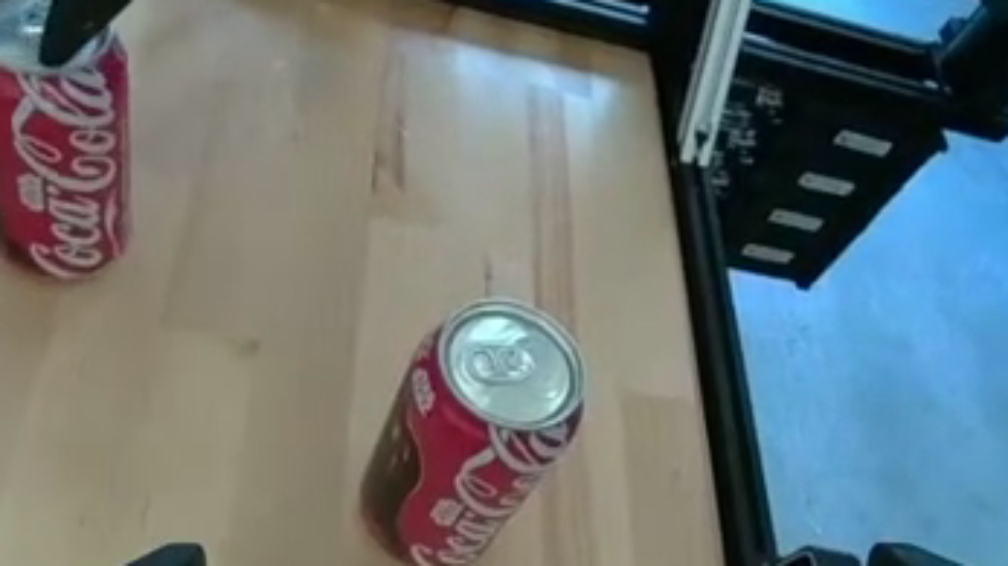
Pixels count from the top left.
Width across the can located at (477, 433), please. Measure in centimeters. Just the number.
6.0
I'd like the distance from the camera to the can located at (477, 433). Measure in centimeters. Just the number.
32.4
